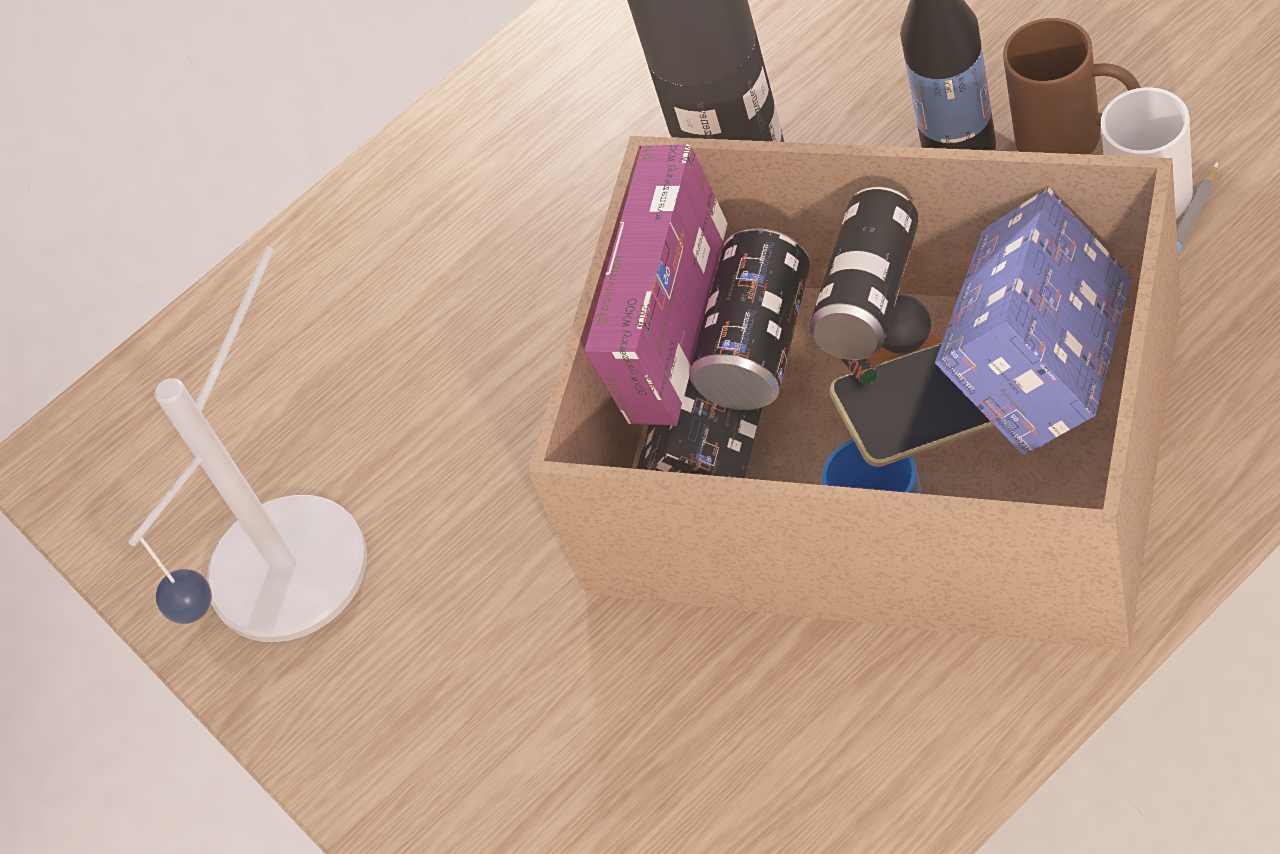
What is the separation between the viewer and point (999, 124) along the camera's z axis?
1933 mm

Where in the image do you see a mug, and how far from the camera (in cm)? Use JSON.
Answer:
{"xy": [1059, 101], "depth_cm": 183.1}

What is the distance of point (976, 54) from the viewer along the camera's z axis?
5.967ft

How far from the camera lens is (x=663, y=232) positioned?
1.67 meters

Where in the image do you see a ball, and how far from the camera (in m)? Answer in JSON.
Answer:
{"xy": [184, 596], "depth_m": 1.694}

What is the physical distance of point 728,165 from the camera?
177.1 centimetres

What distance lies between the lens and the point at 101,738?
2771mm

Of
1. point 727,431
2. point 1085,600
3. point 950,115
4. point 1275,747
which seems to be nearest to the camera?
point 1085,600

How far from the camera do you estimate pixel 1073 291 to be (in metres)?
1.66

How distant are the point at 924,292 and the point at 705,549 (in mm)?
316

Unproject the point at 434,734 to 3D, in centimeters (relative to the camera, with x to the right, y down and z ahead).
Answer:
(-15.0, 22.4, 173.0)

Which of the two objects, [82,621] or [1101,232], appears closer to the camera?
[1101,232]

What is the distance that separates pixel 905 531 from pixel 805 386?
0.27m

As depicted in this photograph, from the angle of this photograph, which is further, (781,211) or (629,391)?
(781,211)

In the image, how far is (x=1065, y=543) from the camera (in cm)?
154.4

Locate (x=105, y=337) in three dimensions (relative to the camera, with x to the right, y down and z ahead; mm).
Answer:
(-702, -118, 3122)

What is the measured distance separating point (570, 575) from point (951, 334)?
35.2 cm

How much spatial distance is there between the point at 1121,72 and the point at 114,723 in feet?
4.93

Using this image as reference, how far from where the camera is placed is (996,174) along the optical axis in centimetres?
170.6
